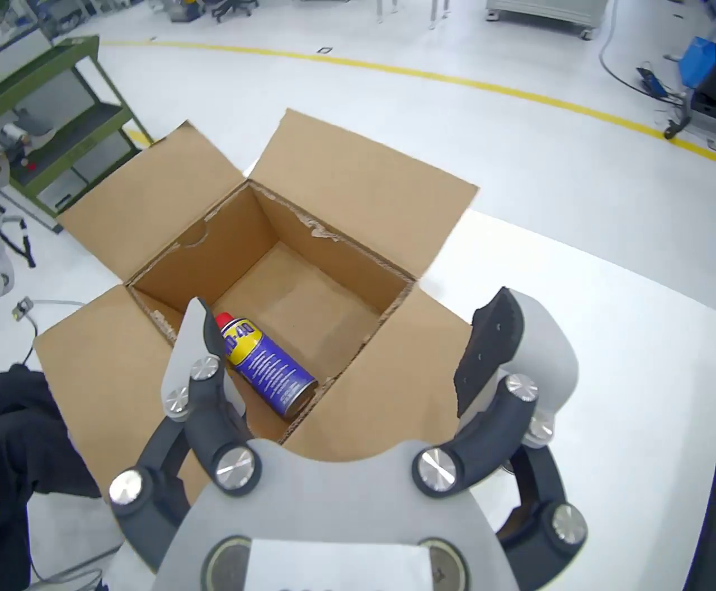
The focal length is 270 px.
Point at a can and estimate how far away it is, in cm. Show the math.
Location: (262, 364)
Edges: (245, 378), (276, 344)
Size in the image = √((276 - 245)² + (378 - 344)²) = 46 px
Real size ≈ 6.3 cm
Distance = focal length · real size / size in the image = 270 · 6.3 / 46 = 37.0 cm
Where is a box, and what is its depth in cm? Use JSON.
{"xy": [359, 167], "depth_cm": 34.6}
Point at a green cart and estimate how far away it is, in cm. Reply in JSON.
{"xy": [56, 112], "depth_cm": 123.9}
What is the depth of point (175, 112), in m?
2.129
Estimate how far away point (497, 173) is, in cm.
137.3
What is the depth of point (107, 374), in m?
0.293
